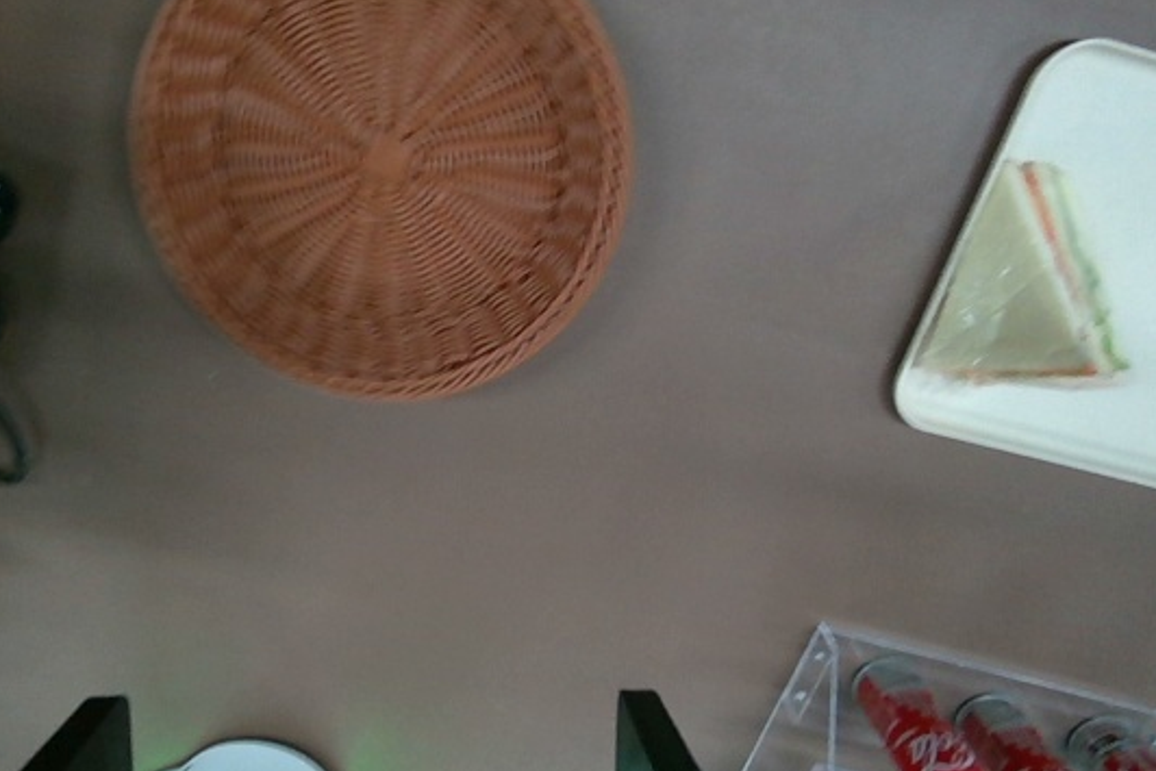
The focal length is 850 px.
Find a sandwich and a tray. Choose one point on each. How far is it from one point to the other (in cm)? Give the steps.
Sandwich: at (1024, 292), depth ≈ 56.3 cm
Tray: at (1120, 177), depth ≈ 53.7 cm
Difference in the image plane ≈ 8.4 cm
Depth difference = 56.3 - 53.7 = 2.6 cm
Straight-line distance = √(difference in the image plane² + depth difference²) = √(8.4² + 2.6²) = 8.8 cm
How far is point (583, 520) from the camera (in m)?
0.633
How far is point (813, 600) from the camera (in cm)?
65.1
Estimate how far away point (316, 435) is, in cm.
61.4
